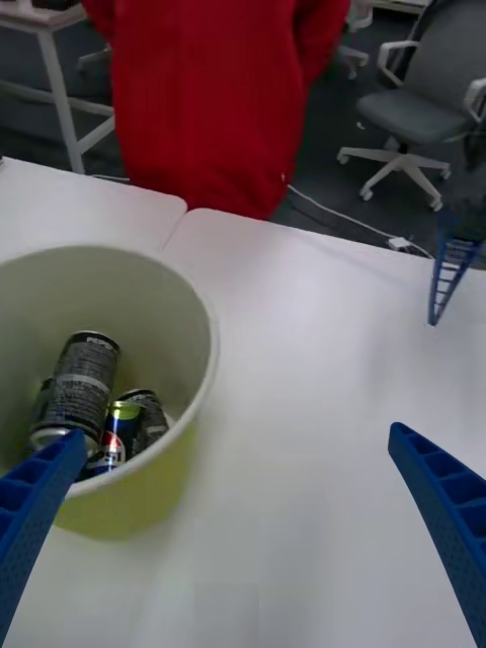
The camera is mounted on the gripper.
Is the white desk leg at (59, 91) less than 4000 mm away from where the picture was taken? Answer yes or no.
Yes
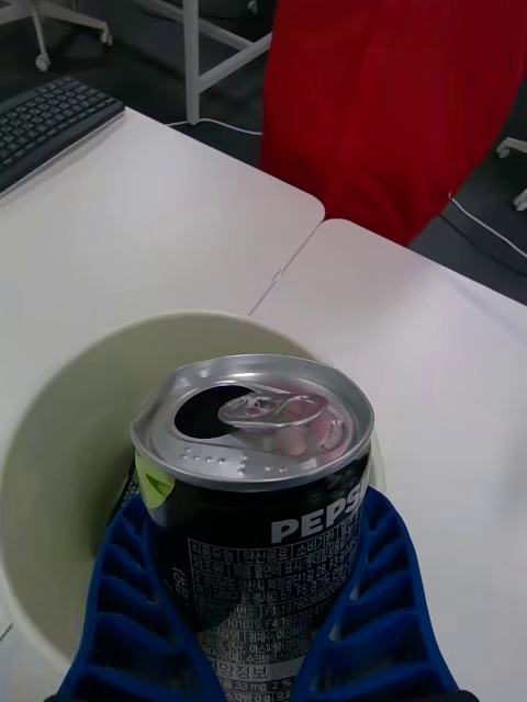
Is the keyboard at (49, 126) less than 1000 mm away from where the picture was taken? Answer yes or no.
Yes
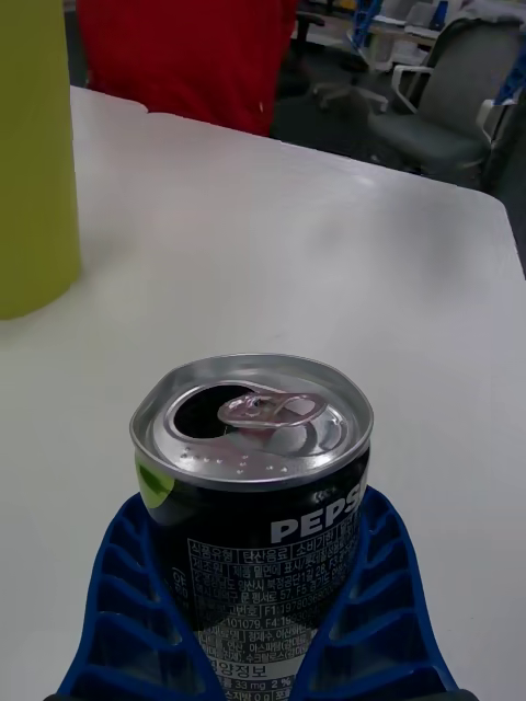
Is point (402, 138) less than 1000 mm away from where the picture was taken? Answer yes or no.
No
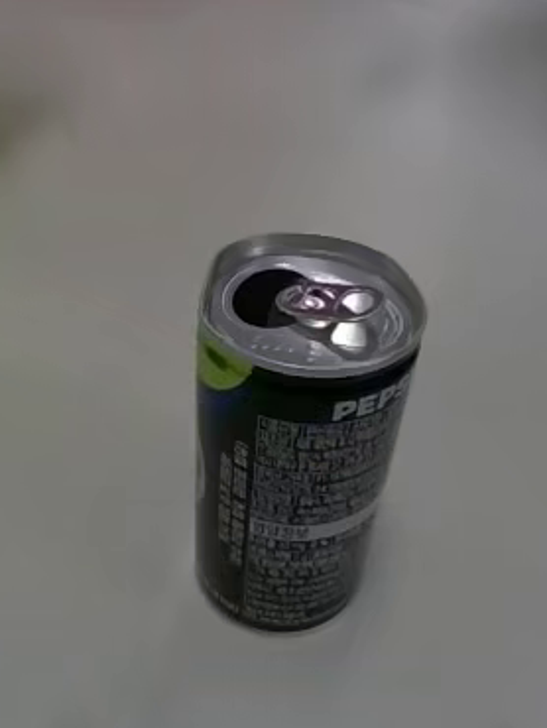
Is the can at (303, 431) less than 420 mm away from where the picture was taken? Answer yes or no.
Yes
